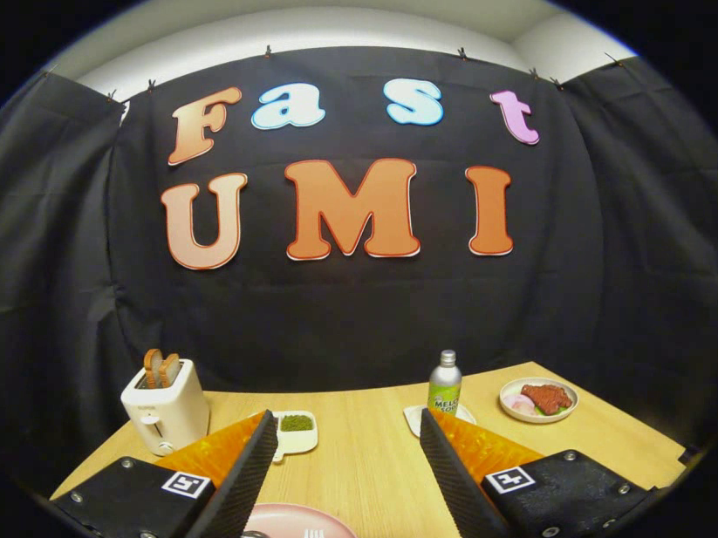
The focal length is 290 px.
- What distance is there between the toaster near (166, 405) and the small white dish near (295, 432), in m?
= 0.247
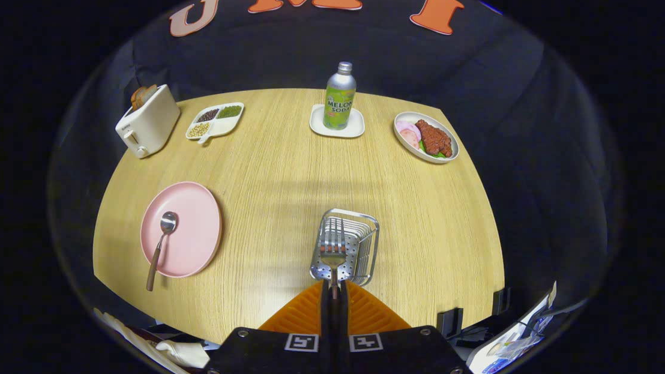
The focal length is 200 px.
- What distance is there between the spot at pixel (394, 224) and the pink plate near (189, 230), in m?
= 0.392
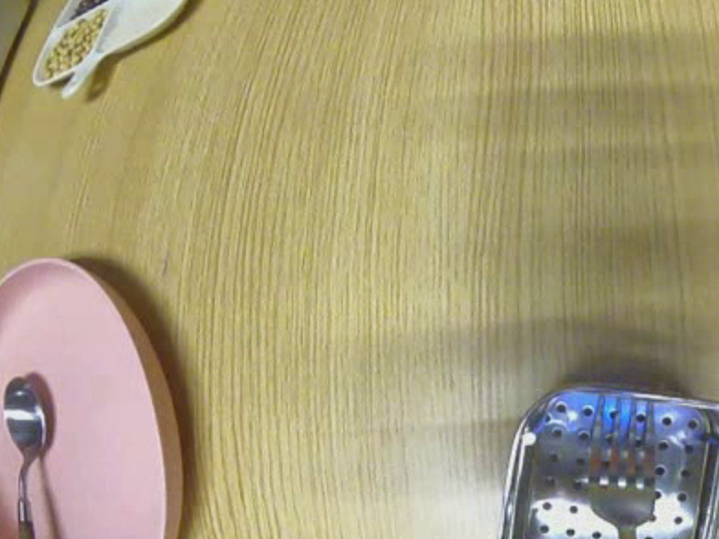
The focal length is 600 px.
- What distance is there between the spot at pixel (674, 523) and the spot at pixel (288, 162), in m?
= 0.267
